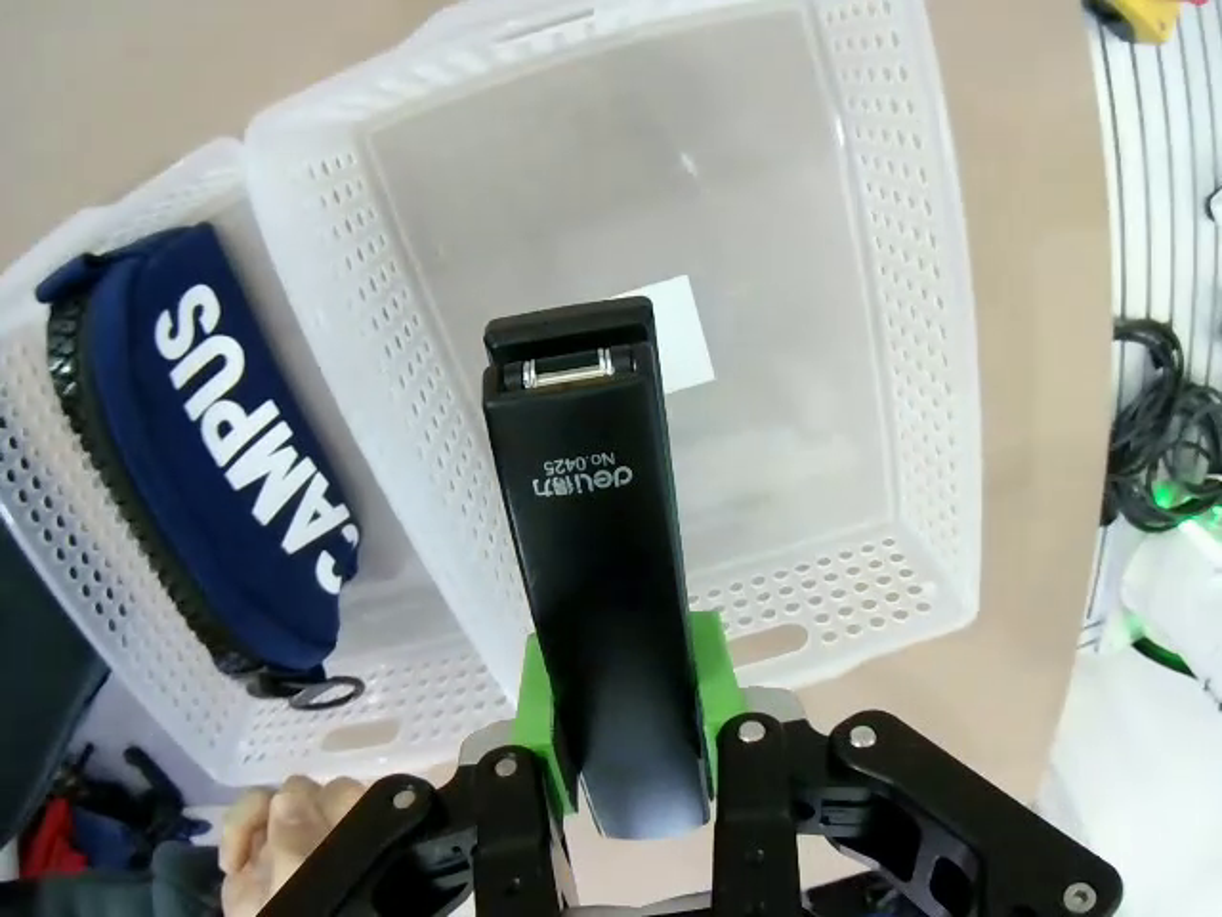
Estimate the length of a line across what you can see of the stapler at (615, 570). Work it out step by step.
True size ≈ 2.6 cm
Edge pixels: (525, 582), (682, 562)
Size in the image = √((682 − 525)² + (582 − 562)²) = 158 px
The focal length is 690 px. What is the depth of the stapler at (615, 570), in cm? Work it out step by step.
Depth = focal length × true size / size in the image = 690 × 2.6 / 158 = 11.4 cm
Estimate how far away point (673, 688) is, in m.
0.120
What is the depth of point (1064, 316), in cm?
29.4
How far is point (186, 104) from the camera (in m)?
0.226
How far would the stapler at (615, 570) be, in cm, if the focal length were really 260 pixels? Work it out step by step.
Depth = focal length × true size / size in the image = 260 × 2.6 / 158 = 4.3 cm
